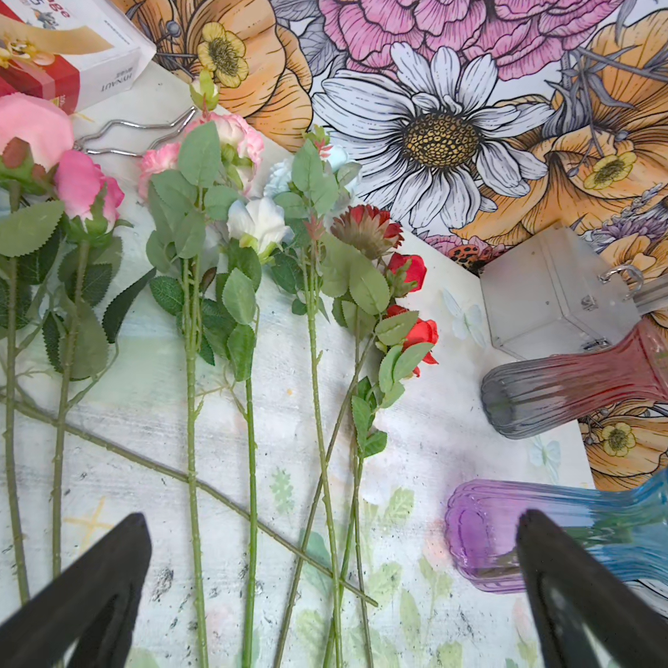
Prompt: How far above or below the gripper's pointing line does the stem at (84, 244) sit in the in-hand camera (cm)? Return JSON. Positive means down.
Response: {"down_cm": -1.0}

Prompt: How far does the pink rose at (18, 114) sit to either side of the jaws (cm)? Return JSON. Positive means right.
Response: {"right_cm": -21.9}

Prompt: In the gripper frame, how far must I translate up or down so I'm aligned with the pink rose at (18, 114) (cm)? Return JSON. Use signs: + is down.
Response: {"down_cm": -9.2}

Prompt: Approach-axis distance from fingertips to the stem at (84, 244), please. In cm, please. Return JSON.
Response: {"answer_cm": 21.8}

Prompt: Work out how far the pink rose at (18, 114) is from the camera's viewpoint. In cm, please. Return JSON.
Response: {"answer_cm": 25.6}

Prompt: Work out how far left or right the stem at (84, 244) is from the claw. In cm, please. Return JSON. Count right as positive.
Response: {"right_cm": -19.3}

